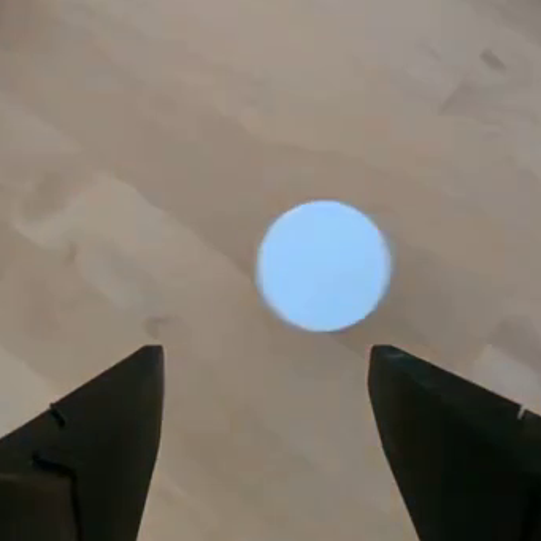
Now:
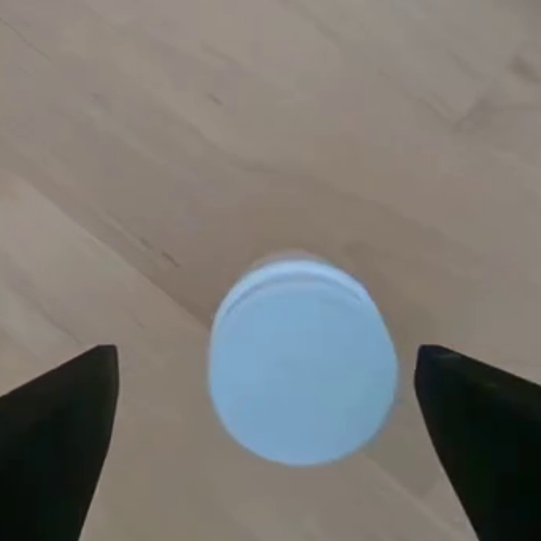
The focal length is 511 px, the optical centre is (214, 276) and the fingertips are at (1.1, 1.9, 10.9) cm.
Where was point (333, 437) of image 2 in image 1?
[346, 307]
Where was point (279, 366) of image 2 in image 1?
[308, 260]
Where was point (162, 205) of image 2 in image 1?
[213, 183]
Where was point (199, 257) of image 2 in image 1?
[243, 221]
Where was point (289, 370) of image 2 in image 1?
[315, 262]
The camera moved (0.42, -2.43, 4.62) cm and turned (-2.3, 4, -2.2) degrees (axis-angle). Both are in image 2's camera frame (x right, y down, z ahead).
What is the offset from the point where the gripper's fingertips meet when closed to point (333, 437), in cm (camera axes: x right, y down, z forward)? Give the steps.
In image 1: (346, 307)
Lens distortion: small
Without the rotation = (346, 307) rotated by (2.3, -4, 2.2) degrees = (307, 290)
Shift in y = 290 - 437 = -147 px
Pixels from centre = 290 - 276 = 14 px
Depth = (focal length · move down - pixels from centre · move ahead) / shift = (511 · (-2.43) - 14 · 4.62) / (-147) = (-1241.73 - 64.68) / (-147) = -1306.41 / (-147) = 8.9 cm
Right of the camera = (x - centre x) · depth / focal length = (333 - 214) · 8.9 / 511 = 2.1 cm
Down from the camera = (y - centre y) · depth / focal length = (437 - 276) · 8.9 / 511 = 2.8 cm
Offset = (right, down, depth) - fingertips = (2.1, 2.8, 8.9) - (1.1, 1.9, 10.9) = (1.0, 0.9, -2.0) cm
Between the fingers? yes
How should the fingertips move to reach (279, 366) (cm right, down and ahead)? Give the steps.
In image 1: (308, 260)
Lens distortion: small
Without the rotation = (308, 260) rotated by (2.3, -4, 2.2) degrees = (273, 243)
Shift in y = 243 - 366 = -123 px
Pixels from centre = 243 - 276 = -33 px
Depth = (focal length · move down - pixels from centre · move ahead) / shift = (511 · (-2.43) - (-33) · 4.62) / (-123) = (-1241.73 - (-152.46)) / (-123) = -1089.27 / (-123) = 8.9 cm
Right of the camera = (x - centre x) · depth / focal length = (279 - 214) · 8.9 / 511 = 1.1 cm
Down from the camera = (y - centre y) · depth / focal length = (366 - 276) · 8.9 / 511 = 1.6 cm
Offset = (right, down, depth) - fingertips = (1.1, 1.6, 8.9) - (1.1, 1.9, 10.9) = (0.0, -0.3, -2.0) cm
Between the fingers? yes
